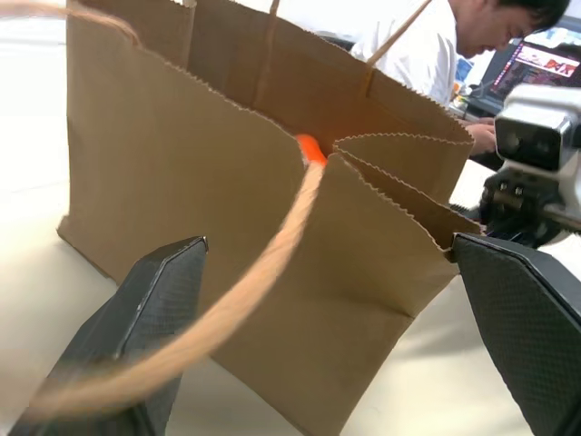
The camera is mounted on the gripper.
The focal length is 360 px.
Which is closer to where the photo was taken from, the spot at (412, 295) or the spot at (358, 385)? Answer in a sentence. The spot at (412, 295) is in front.
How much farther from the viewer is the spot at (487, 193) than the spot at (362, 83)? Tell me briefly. 48 millimeters more distance.
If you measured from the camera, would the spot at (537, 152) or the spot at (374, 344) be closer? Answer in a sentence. It's the spot at (374, 344).
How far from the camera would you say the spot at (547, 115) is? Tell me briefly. Maybe 217 millimeters.
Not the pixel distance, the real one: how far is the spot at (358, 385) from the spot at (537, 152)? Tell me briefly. Looks like 194 millimeters.
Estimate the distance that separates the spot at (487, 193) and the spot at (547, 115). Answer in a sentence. The distance is about 64 millimeters.
